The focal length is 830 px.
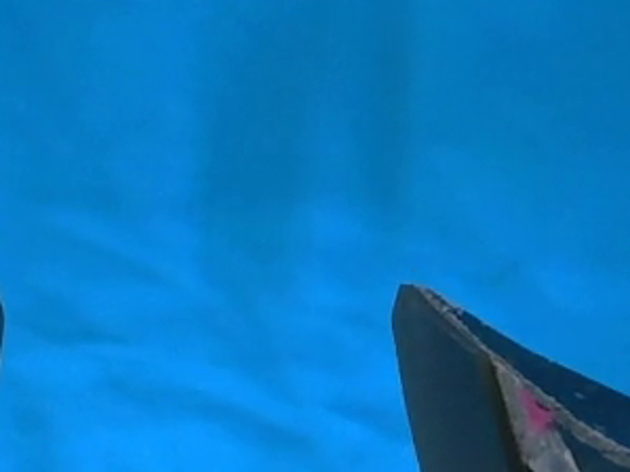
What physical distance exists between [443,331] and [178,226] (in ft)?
0.40

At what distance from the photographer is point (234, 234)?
0.23 metres

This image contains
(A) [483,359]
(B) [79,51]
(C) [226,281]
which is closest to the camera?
(A) [483,359]

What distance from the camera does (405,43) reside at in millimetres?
221

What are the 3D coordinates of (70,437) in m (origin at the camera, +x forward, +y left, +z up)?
(0.246, 0.074, -0.061)

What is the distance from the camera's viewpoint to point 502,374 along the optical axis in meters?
0.10

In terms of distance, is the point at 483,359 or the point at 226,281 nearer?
the point at 483,359

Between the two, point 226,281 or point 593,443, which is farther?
point 226,281

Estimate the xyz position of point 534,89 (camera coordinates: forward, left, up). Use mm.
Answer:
(227, -58, 39)

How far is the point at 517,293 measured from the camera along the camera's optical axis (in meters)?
0.24

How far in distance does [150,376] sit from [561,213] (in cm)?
12.5

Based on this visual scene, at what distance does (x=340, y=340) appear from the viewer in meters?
0.24

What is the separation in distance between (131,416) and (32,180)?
0.08m

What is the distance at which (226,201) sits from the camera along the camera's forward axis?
0.23 metres

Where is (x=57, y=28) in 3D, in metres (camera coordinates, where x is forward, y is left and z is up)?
(0.214, 0.069, 0.056)

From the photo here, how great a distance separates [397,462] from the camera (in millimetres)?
254

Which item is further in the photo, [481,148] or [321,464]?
[321,464]

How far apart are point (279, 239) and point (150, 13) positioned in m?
0.07

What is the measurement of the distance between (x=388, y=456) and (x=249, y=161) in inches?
3.86

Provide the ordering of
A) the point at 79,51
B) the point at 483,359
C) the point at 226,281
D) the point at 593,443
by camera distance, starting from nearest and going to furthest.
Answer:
the point at 593,443 < the point at 483,359 < the point at 79,51 < the point at 226,281

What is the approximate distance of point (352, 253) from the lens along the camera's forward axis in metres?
0.24

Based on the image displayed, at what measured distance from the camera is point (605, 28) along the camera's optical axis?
0.734 feet

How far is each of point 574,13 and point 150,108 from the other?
0.12 metres
